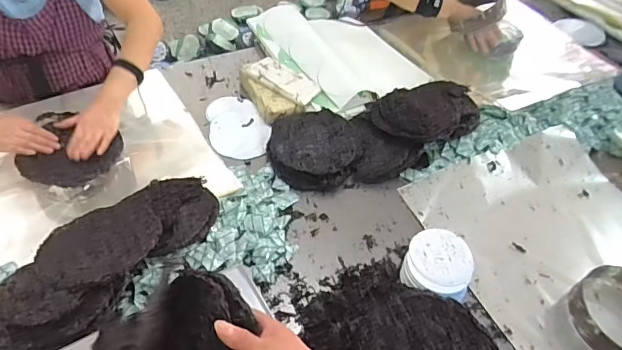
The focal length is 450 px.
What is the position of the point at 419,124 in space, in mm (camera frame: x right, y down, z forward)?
(251, -117, 1036)

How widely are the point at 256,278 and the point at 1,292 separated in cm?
41.3

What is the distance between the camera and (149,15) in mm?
1031

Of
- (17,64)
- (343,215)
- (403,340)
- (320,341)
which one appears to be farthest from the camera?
(17,64)

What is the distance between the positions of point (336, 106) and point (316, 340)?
0.588 m

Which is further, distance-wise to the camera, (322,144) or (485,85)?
(485,85)

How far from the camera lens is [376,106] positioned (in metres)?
1.117

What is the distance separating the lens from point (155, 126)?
116.8 centimetres

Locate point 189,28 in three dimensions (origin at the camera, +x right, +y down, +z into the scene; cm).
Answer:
(-69.5, -83.5, 256.0)

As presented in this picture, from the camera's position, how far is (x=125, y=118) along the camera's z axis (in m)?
1.182

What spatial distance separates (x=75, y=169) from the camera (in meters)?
0.884

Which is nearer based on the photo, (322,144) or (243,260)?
(243,260)

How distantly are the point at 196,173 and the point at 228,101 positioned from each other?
0.246m

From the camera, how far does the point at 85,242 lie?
766 mm

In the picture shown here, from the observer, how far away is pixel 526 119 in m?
1.171

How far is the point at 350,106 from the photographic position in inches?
44.59

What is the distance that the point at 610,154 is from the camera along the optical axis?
114.8cm

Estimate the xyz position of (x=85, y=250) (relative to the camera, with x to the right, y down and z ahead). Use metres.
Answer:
(-0.379, 0.127, 0.752)

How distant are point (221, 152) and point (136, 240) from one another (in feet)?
1.112

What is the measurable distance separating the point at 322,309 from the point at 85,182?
1.720ft

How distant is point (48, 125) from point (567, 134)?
1226 millimetres

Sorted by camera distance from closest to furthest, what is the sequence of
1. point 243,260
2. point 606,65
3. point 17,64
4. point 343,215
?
point 243,260 < point 343,215 < point 17,64 < point 606,65

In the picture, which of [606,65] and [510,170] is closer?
[510,170]
